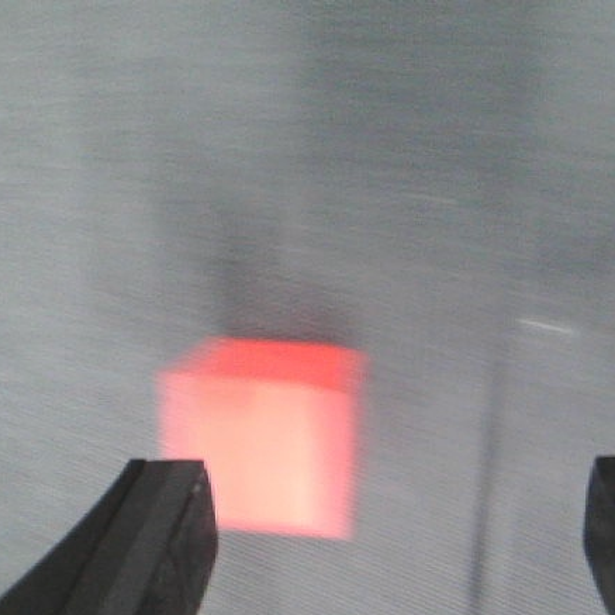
Q1. How wide is the block located at (266,438), so I know how far to open the claw? Roughly is fine.
A1. Just about 52 millimeters.

